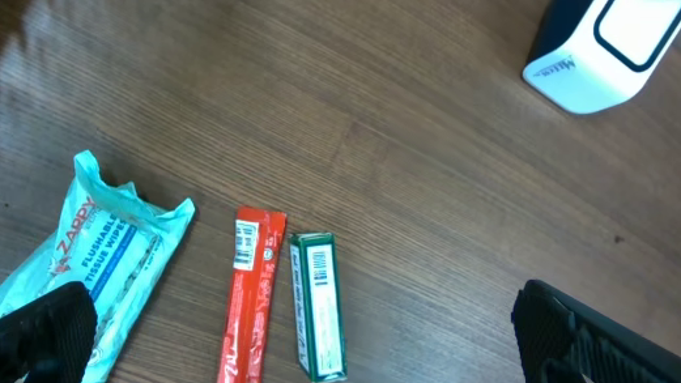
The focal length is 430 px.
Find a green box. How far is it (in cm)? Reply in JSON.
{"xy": [322, 344], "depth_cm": 27.4}
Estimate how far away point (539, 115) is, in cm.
40.5
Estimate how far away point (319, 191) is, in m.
0.322
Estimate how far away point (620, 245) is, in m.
0.424
